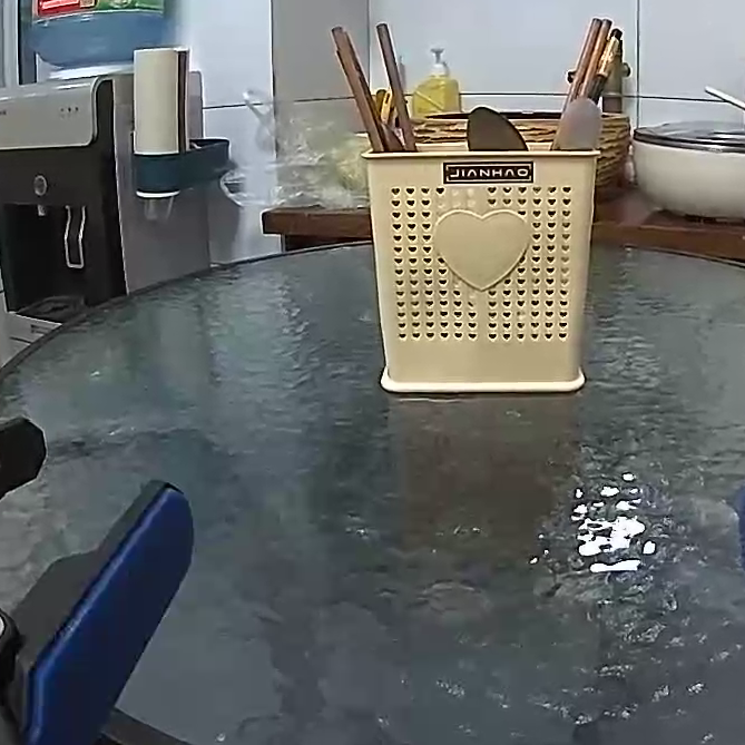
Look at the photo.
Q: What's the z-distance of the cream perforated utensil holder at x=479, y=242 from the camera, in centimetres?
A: The cream perforated utensil holder at x=479, y=242 sits about 41.7 cm away.
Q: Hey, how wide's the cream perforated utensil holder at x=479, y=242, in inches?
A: 5.2 in, roughly.
